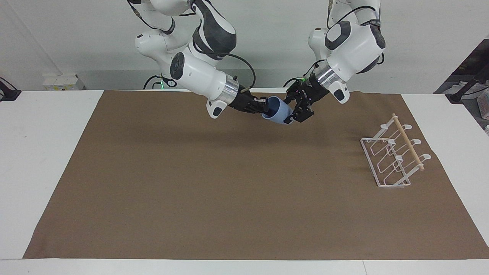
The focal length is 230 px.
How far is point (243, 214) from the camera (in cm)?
87.1
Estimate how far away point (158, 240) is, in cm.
81.3
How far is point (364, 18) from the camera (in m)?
0.75
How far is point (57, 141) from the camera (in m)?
1.04
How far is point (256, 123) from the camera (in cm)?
111.9
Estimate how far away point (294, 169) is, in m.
0.98
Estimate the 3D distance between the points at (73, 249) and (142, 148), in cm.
42.5
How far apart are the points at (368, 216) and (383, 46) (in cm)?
60.5
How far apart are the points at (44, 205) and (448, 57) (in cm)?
269.4
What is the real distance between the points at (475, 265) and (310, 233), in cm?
55.5
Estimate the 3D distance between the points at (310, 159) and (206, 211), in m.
0.48
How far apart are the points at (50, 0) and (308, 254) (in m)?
1.96
